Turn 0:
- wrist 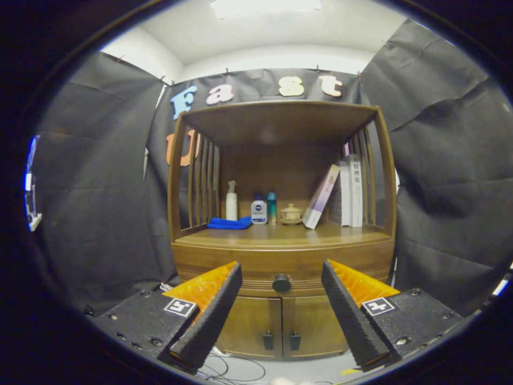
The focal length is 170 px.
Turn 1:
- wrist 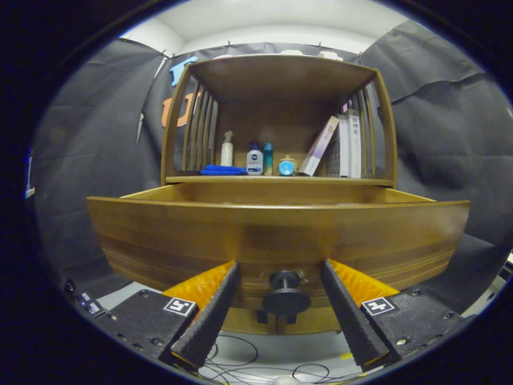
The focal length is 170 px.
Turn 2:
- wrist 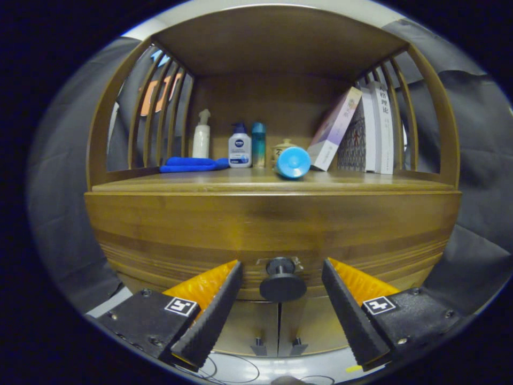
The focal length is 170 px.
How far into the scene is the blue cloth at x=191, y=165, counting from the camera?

Around 38.2 centimetres

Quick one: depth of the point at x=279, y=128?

Around 51.0 centimetres

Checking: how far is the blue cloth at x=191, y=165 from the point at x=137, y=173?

Around 14.0 centimetres

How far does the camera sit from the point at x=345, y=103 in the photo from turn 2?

Around 32.0 centimetres

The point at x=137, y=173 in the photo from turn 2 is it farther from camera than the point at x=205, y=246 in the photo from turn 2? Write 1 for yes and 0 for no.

1

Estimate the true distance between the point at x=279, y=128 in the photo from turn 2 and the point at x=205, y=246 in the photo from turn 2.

Around 47.8 centimetres

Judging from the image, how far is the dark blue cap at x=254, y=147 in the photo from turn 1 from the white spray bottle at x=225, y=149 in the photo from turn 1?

Around 11.4 centimetres

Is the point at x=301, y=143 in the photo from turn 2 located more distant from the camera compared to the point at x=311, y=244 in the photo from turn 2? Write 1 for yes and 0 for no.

1

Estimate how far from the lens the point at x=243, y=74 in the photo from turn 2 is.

Around 46.8 centimetres

